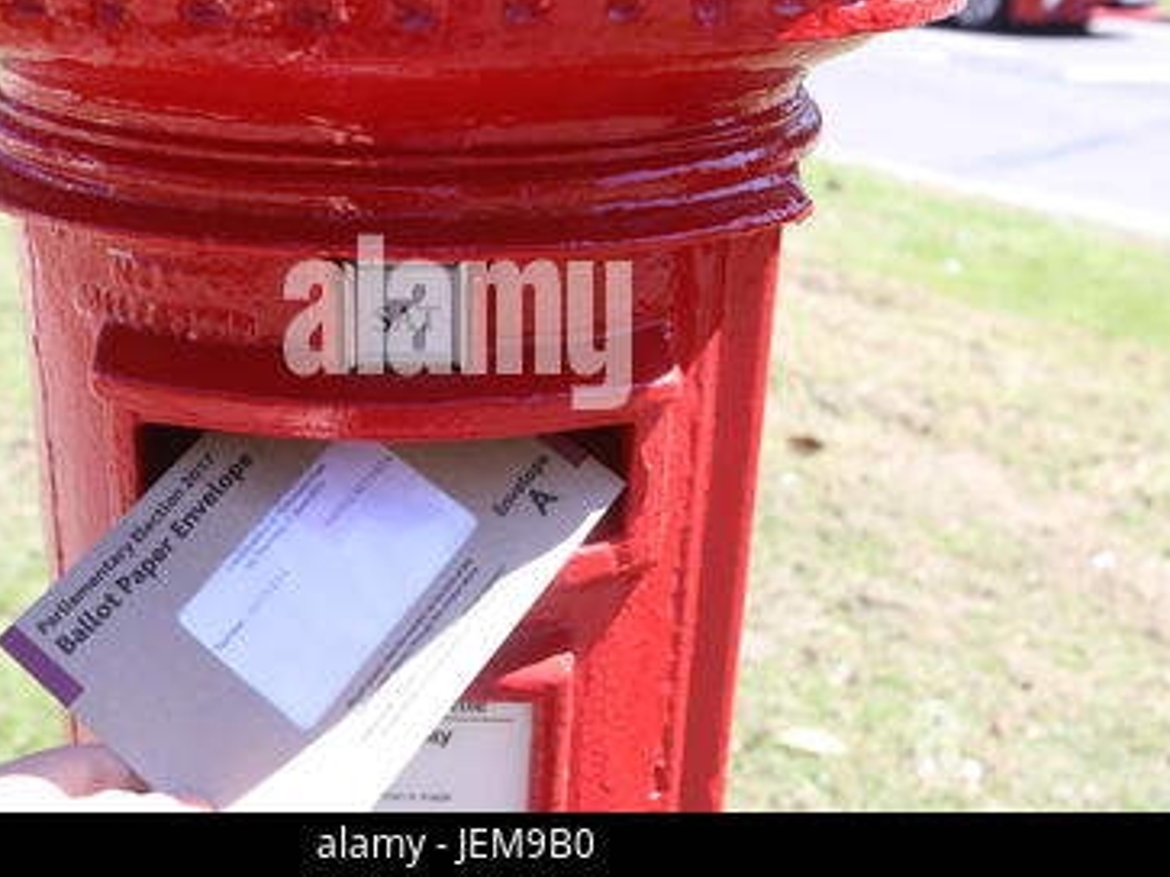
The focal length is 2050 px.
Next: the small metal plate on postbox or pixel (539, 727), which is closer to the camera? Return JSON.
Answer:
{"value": "small metal plate on postbox"}
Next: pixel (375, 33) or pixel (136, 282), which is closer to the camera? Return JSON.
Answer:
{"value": "pixel (375, 33)"}
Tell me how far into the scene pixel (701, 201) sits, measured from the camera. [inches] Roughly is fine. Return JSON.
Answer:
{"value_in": 44}
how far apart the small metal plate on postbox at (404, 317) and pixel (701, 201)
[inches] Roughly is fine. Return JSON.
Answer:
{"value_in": 7}
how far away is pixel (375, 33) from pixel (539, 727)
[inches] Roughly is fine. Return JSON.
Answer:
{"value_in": 21}
